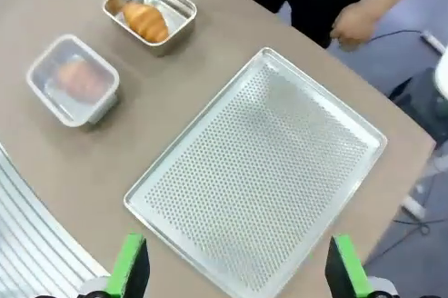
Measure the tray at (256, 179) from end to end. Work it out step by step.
True size: about 40.6 cm
Endpoints: (188, 261), (325, 89)
Size in the image = sqrt((325 - 188)^2 + (261 - 89)^2) = 220 px
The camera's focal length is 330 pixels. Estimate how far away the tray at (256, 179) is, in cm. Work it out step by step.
Depth = focal length * true size / size in the image = 330 * 40.6 / 220 = 60.9 cm
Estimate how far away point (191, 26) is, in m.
0.62
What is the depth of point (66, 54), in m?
0.60
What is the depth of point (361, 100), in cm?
62.5
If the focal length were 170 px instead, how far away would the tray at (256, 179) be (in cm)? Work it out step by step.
Depth = focal length * true size / size in the image = 170 * 40.6 / 220 = 31.4 cm
